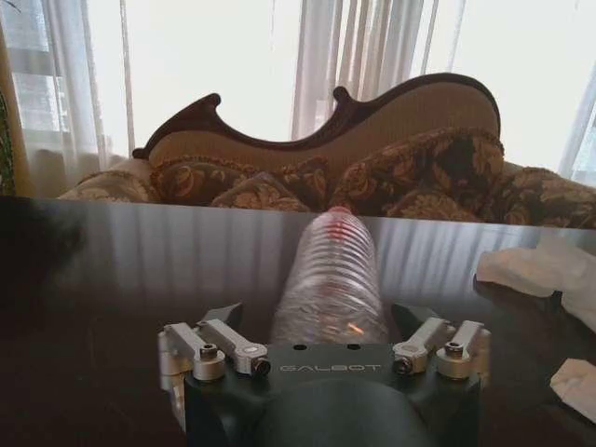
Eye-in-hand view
Range to the spot at pixel (59,176)? -> Around 2.20 m.
How far from the camera would you say the spot at pixel (364,22) is? -> The spot at pixel (364,22) sits about 2.06 m away.
Determine whether the spot at pixel (231,169) or the spot at pixel (103,27) is closer to the camera. -> The spot at pixel (231,169) is the nearer one.
Where along the depth axis is the spot at pixel (264,52), counting from the camera? -> Approximately 2.05 m.
Estimate the distance between the camera and the spot at pixel (307,54). -> It's roughly 2.08 m from the lens.
